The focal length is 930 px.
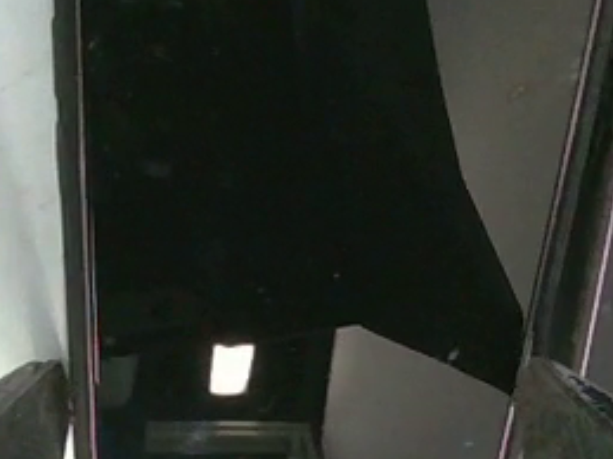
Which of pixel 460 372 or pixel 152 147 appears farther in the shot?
pixel 460 372

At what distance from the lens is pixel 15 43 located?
127 millimetres

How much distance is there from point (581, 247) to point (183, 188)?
0.208ft

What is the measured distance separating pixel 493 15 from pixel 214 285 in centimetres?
5.5

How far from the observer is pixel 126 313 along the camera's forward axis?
0.454 feet

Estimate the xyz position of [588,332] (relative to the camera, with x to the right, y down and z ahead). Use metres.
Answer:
(0.047, 0.017, 0.153)

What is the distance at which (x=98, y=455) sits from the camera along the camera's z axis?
148mm

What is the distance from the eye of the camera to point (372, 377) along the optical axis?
15.0 centimetres

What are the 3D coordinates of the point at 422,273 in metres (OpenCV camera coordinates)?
(0.018, 0.007, 0.143)

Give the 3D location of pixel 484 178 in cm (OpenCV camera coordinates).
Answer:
(2.6, -0.7, 13.8)

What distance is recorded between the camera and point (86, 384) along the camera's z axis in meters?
0.143

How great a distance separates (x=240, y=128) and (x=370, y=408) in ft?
0.176

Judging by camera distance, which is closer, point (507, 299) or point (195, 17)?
point (195, 17)

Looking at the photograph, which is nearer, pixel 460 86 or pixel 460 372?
pixel 460 86

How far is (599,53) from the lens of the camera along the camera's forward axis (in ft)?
0.434

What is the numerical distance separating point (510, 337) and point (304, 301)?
3.6 cm

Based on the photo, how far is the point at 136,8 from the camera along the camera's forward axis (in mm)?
119

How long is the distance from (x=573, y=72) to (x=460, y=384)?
54 mm

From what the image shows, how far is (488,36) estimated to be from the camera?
0.421 feet

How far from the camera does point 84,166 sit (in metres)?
0.128

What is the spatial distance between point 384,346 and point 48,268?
0.054 m
